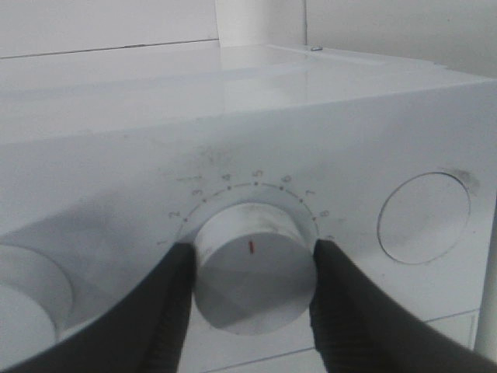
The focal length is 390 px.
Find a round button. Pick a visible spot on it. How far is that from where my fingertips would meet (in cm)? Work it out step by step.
Where the fingertips would meet: pixel (249, 272), depth ≈ 12.0 cm
Round button: pixel (423, 218), depth ≈ 13.6 cm
Forward = object depth - fingertip depth = 13.6 - 12.0 = 1.6 cm
Right of the fingertips ≈ 6.1 cm
Down from the fingertips ≈ -1.5 cm
Straight-line distance = sqrt(forward^2 + right^2 + down^2) = sqrt(1.6^2 + 6.1^2 + (-1.5)^2) = 6.5 cm
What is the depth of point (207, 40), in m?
0.827
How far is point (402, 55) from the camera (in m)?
0.214
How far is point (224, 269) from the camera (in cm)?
10.7
